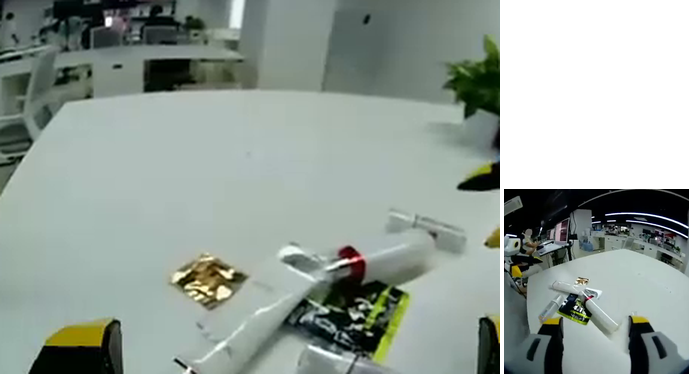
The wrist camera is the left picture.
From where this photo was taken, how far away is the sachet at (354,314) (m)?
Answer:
It's about 0.282 m away.
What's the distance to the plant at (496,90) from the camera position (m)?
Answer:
Estimated at 0.716 m.
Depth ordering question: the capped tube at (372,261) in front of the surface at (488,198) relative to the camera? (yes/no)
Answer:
Yes.
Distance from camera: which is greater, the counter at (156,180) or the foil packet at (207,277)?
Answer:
The counter is farther.
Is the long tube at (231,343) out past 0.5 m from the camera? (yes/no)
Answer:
No.
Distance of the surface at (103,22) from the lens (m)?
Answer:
Depth: 3.907 m.
